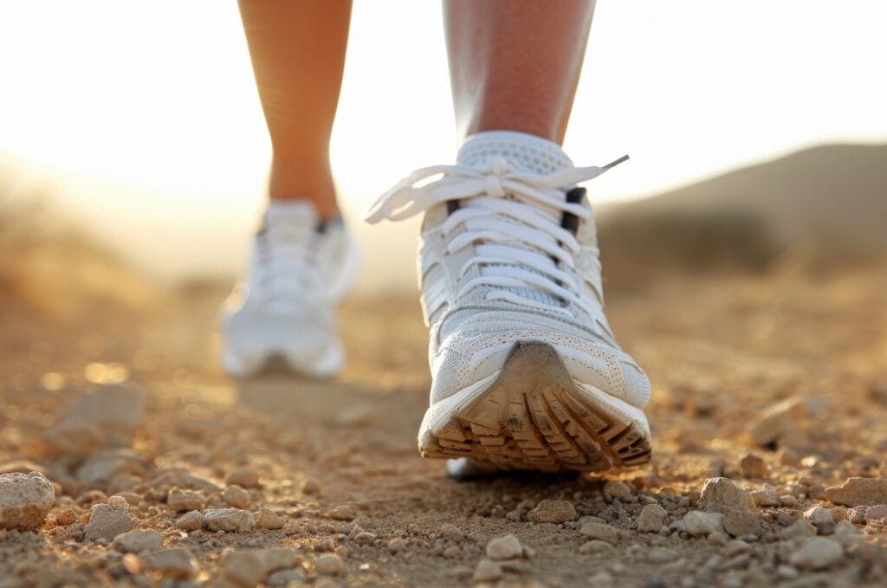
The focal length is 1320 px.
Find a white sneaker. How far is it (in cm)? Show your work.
Pixel: (520, 313)
Opposite edges: (472, 137), (560, 469)
Apparent size = √((560 − 472)² + (469 − 137)²) = 343 px
Real size ≈ 15.9 cm
Distance from the camera = focal length × real size ÷ apparent size = 1320 × 15.9 ÷ 343 = 61.2 cm
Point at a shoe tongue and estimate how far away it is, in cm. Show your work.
Pixel: (523, 162)
Opposite edges: (506, 131), (541, 302)
Apparent size = √((541 − 506)² + (302 − 131)²) = 175 px
Real size ≈ 8.8 cm
Distance from the camera = focal length × real size ÷ apparent size = 1320 × 8.8 ÷ 175 = 66.4 cm
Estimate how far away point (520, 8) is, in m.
0.667
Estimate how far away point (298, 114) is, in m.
0.920
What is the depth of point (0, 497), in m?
0.545
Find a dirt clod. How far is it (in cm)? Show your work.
Pixel: (724, 497)
Opposite edges: (702, 493), (754, 501)
Apparent size = √((754 − 702)² + (501 − 493)²) = 53 px
Real size ≈ 2.3 cm
Distance from the camera = focal length × real size ÷ apparent size = 1320 × 2.3 ÷ 53 = 57.3 cm
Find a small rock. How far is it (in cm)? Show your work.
Pixel: (98, 421)
Opposite edges: (49, 445), (144, 398)
Apparent size = √((144 − 49)² + (445 − 398)²) = 106 px
Real size ≈ 6.1 cm
Distance from the camera = focal length × real size ÷ apparent size = 1320 × 6.1 ÷ 106 = 76.0 cm
